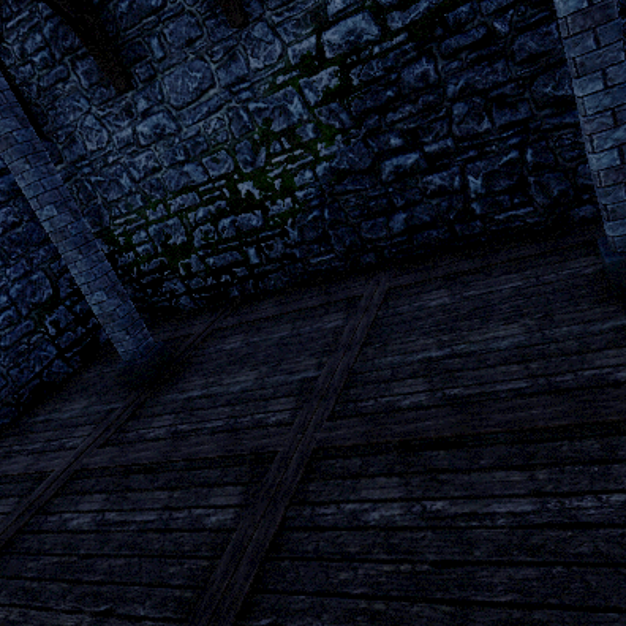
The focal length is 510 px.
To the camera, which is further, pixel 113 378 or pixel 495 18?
pixel 113 378

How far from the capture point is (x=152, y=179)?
28.4ft

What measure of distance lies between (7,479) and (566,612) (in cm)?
615

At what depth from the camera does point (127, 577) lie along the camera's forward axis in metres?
3.85

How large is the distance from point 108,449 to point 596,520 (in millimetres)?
4883

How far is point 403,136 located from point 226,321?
391 cm

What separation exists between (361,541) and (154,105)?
726 cm

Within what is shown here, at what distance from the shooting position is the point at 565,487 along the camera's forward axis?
3.00m

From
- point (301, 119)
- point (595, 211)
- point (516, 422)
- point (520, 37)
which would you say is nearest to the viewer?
point (516, 422)

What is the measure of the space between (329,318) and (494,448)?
11.3 feet

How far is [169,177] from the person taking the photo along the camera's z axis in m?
8.51

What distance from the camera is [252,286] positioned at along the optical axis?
29.7 feet

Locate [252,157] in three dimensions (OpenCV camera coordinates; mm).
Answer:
(-947, -2457, 7831)

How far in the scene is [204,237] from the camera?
8.87 meters

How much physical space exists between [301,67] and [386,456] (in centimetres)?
550

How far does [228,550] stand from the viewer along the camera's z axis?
11.9 feet

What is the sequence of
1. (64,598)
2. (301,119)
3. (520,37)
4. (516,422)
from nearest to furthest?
(516,422) < (64,598) < (520,37) < (301,119)

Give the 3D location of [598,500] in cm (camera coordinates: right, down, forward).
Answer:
(159, 103, 284)

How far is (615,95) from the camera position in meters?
3.78

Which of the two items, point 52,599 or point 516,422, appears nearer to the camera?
point 516,422

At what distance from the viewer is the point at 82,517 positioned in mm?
4815

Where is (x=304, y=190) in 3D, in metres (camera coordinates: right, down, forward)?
(-0.13, -1.93, 7.81)

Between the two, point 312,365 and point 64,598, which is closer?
point 64,598
